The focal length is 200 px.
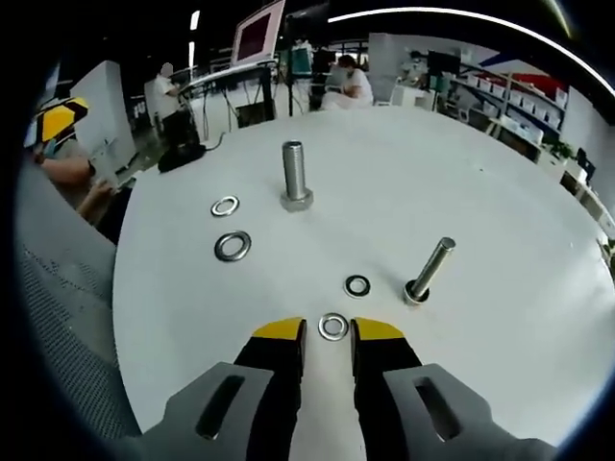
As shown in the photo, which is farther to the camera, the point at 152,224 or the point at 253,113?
the point at 253,113

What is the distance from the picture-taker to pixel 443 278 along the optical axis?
5.61 inches

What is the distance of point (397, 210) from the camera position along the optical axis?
0.204 metres

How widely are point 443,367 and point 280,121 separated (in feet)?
1.898

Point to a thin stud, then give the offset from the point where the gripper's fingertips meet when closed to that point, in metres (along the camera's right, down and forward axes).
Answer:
(429, 270), offset (0.052, -0.031, -0.023)

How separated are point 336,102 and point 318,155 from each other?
1907 millimetres

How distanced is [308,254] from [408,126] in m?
0.503

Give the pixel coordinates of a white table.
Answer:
(500, 173)

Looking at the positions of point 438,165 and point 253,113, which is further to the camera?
point 253,113

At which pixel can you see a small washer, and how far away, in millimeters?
[225, 206], 215 millimeters

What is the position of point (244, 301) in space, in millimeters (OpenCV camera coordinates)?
(-55, 52, 134)

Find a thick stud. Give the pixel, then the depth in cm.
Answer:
[294, 176], 18.4 cm

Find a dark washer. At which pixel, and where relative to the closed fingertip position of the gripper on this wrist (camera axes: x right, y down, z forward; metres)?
[357, 285], offset (0.016, -0.014, 0.015)

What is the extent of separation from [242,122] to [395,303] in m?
2.163

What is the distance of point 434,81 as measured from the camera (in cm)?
238.8

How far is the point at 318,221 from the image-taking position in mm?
193

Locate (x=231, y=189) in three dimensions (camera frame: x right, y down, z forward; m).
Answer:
(-0.115, -0.051, 0.240)

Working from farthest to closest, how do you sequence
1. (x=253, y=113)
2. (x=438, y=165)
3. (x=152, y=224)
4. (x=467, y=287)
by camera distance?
(x=253, y=113) → (x=438, y=165) → (x=152, y=224) → (x=467, y=287)

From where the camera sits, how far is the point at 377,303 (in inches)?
5.17

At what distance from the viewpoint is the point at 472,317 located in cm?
11.3

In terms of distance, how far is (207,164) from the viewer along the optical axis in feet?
1.008

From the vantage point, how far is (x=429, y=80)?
2.510 meters

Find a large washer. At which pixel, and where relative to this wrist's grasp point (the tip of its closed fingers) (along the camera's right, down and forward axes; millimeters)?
(233, 246), offset (-90, -40, 44)
